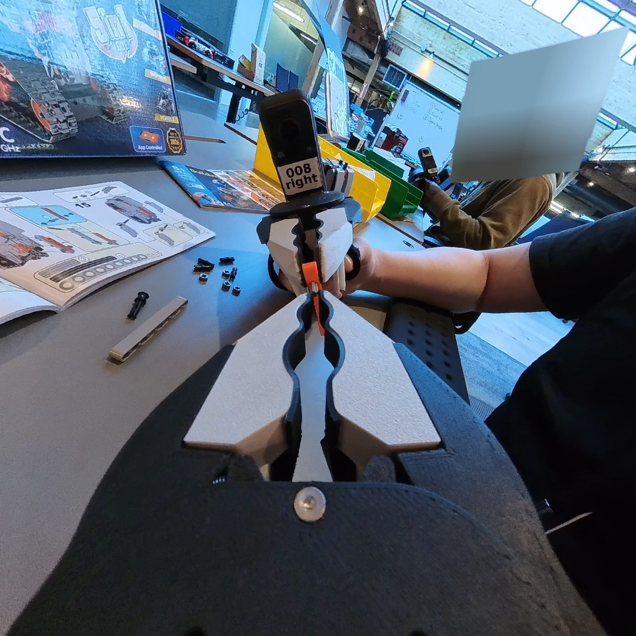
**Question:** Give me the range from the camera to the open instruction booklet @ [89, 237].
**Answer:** roughly 22.0 centimeters

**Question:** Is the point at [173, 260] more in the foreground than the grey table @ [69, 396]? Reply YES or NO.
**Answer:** NO

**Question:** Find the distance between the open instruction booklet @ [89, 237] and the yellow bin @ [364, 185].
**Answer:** roughly 46.2 centimeters

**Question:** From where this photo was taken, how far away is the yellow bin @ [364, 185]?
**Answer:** roughly 53.0 centimeters

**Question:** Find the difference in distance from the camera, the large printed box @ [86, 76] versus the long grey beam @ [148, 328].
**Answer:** roughly 8.2 centimeters

